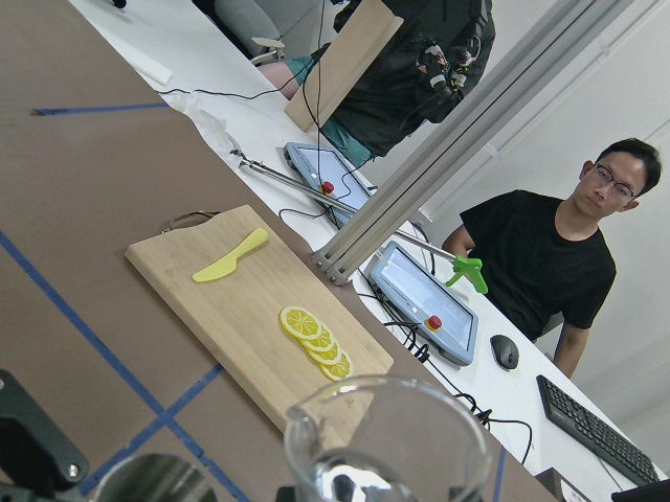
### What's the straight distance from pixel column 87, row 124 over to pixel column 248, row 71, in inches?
33.9 inches.

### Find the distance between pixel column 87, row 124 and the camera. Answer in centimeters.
66.6 centimeters.

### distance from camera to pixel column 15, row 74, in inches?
25.3 inches.

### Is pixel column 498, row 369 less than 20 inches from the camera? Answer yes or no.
No.

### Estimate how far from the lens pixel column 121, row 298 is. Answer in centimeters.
51.7 centimeters.

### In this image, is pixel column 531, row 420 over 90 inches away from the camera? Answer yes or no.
No.

